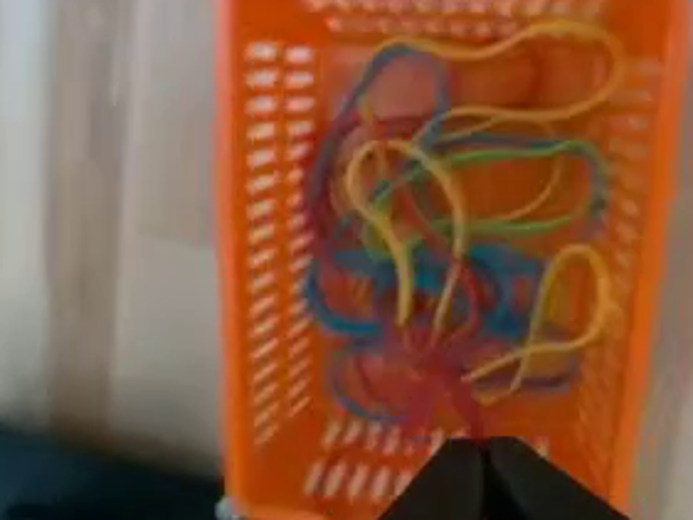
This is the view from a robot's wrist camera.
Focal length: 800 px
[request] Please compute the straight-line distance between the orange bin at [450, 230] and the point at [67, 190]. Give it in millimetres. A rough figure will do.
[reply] Straight line: 133 millimetres.
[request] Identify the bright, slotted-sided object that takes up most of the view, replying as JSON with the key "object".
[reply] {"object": "orange plastic basket"}
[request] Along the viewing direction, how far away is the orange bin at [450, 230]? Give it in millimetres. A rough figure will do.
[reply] Approximately 251 millimetres.
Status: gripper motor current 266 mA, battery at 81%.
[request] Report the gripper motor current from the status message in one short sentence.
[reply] The gripper motor current is 266 mA.
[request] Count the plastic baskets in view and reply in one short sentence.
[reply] There is one plastic basket.
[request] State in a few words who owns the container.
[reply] Can't tell from the photo.
